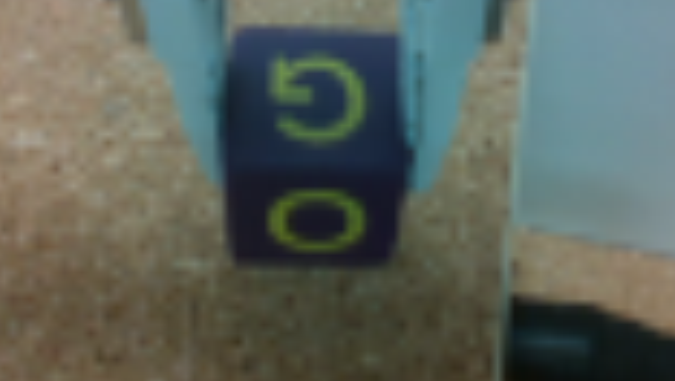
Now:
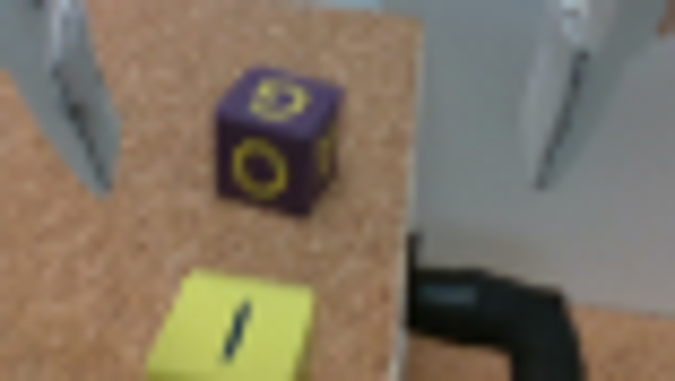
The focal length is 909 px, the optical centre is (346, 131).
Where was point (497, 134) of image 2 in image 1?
[623, 73]
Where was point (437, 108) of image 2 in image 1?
[546, 38]
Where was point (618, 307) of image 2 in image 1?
out of view
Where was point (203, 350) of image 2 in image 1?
out of view
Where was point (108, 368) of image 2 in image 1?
out of view
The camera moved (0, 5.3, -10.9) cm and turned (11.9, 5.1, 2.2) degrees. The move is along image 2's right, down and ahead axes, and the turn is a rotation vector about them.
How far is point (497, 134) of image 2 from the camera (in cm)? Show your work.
Same point in image 1: (623, 73)
Lens distortion: small
Corrected for the turn = (623, 73) rotated by (-11.9, -5.1, -2.2) degrees = (539, 253)
Disparity in y = 253 - 134 = 119 px
Pixels from centre = 253 - 131 = 122 px
Depth = (focal length × move down - pixels from centre × move ahead) / disparity = (909 × 5.3 - 122 × (-10.9)) / 119 = (4817.7 - (-1329.8)) / 119 = 6147.5 / 119 = 51.7 cm
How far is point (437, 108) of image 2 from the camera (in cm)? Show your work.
Same point in image 1: (546, 38)
Lens distortion: small
Corrected for the turn = (546, 38) rotated by (-11.9, -5.1, -2.2) degrees = (462, 222)
Disparity in y = 222 - 108 = 114 px
Pixels from centre = 222 - 131 = 91 px
Depth = (focal length × move down - pixels from centre × move ahead) / disparity = (909 × 5.3 - 91 × (-10.9)) / 114 = (4817.7 - (-991.9)) / 114 = 5809.6 / 114 = 51.0 cm
